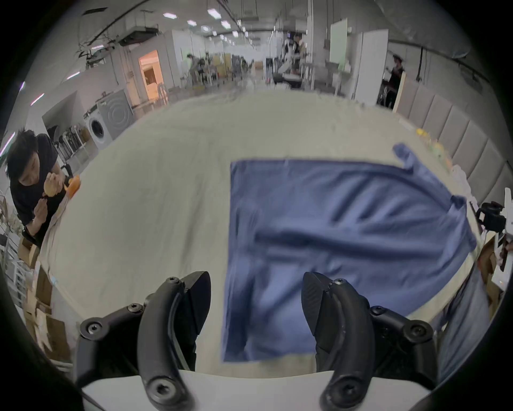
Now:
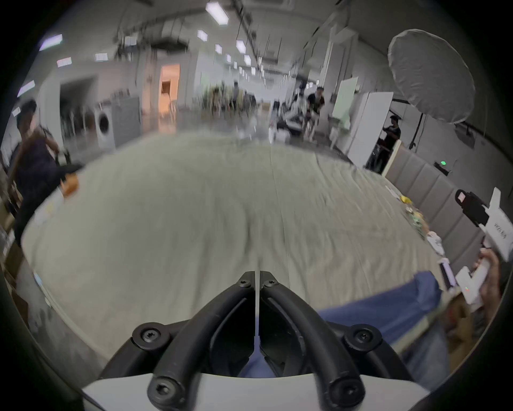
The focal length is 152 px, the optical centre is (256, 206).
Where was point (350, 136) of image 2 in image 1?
[353, 80]
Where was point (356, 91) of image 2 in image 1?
[349, 33]
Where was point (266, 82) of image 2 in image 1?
[252, 42]
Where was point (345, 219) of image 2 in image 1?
[360, 144]
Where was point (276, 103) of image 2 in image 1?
[269, 59]
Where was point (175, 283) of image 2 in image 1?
[169, 231]
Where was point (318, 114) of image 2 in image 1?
[314, 62]
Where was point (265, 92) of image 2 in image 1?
[255, 53]
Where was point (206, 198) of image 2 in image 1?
[201, 143]
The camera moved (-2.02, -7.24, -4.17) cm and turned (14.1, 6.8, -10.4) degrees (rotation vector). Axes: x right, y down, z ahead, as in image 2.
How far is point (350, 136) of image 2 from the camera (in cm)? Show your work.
Match in image 1: (353, 80)
Lens distortion: too large to triangulate
Depth by eye ≈ 302.9 cm
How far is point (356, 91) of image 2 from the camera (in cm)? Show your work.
Match in image 1: (349, 33)
Lens distortion: too large to triangulate
Depth by eye ≈ 269.9 cm
